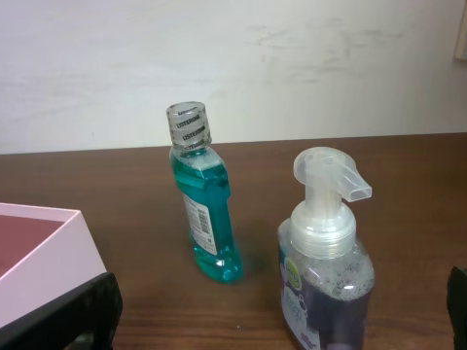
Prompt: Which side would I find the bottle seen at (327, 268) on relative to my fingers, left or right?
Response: right

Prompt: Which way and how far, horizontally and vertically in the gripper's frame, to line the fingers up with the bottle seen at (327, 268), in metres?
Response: 0.033 m to the right, 0.057 m down

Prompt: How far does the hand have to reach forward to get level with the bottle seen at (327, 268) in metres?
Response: 0.074 m

